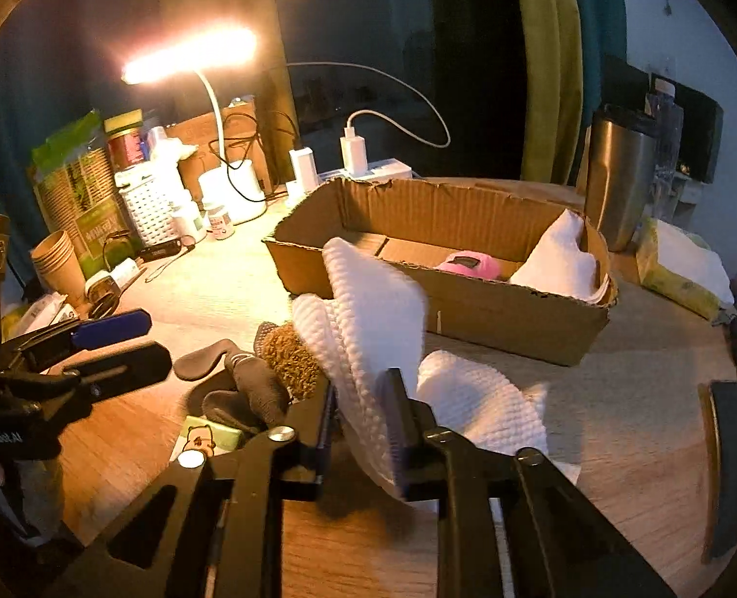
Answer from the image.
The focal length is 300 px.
[request] What's the distance from my viewpoint to the white towel seen at [377, 316] (metres)? Just the number.
[reply] 0.141
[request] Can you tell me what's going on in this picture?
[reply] A black gripper is holding a white textured cloth over a wooden table, in front of an open cardboard box, with a lit desk lamp and assorted household items around it.
[request] What's the range from the camera to point [377, 500] (metres)? Just the number.
[reply] 0.140
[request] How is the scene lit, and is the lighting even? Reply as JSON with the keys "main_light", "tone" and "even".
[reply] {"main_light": "desk lamp", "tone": "warm", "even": false}
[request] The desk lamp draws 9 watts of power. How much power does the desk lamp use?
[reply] 9 watts
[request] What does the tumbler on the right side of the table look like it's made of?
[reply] Metal, probably stainless steel
